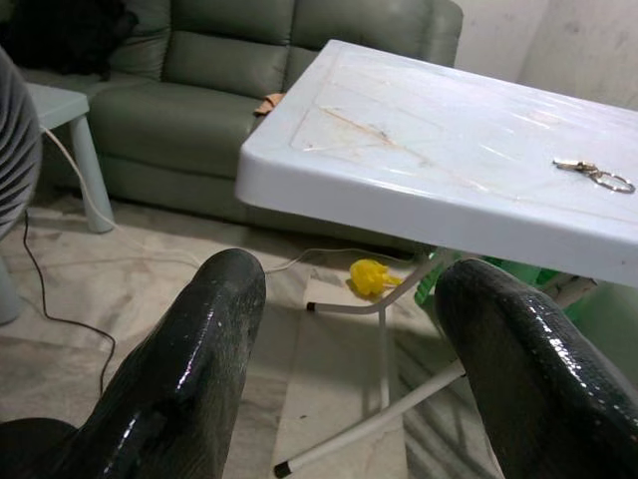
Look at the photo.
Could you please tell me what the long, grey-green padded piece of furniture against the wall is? It is a sofa with a padded back and seat.
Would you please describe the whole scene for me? This is an indoor room with a white-topped table in front of a grey-green sofa, and a metal ring with a small attachment lies on the table. A bright yellow object and some cables are on the pale, veined floor, and part of a fan shows at the left edge. Two dark, shiny gripper fingers reach in from the bottom.
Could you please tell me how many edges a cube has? Twelve edges.
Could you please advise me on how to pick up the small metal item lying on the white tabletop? Lower the gripper slowly, close it gently around the metal ring, and lift straight up without scraping the tabletop.
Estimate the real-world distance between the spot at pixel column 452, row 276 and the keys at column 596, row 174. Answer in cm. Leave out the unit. 44.0
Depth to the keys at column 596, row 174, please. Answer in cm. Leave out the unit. 44.1
